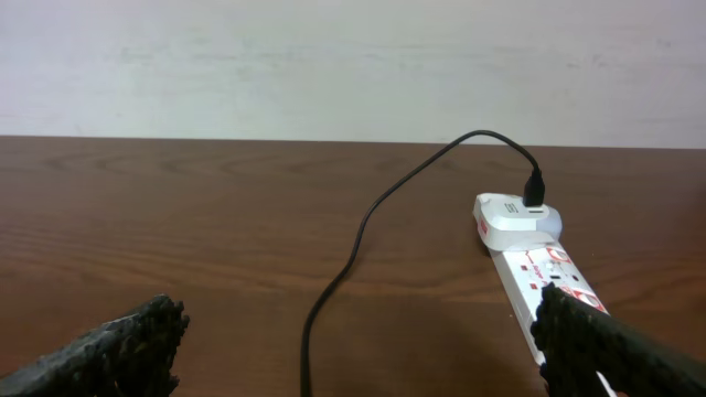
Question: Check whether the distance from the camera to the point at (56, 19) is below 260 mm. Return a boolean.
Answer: False

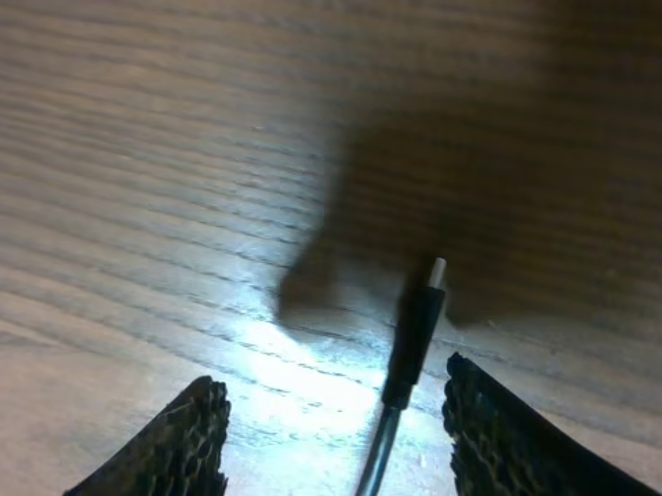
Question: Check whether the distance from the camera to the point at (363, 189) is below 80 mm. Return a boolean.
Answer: False

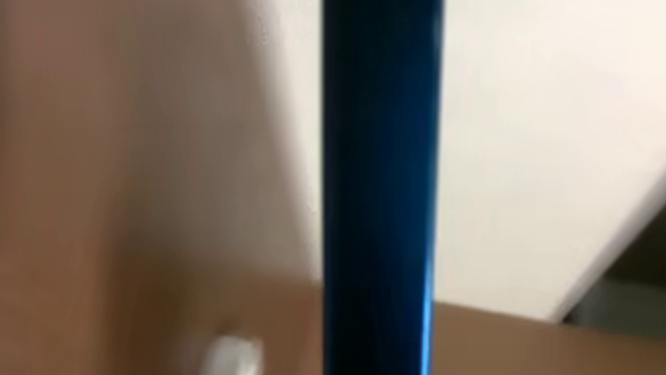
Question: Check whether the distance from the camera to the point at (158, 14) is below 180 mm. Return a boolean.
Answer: False

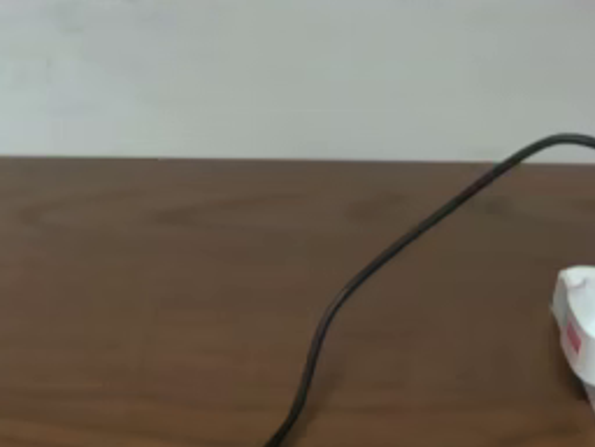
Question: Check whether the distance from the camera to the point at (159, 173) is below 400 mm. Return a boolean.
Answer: False

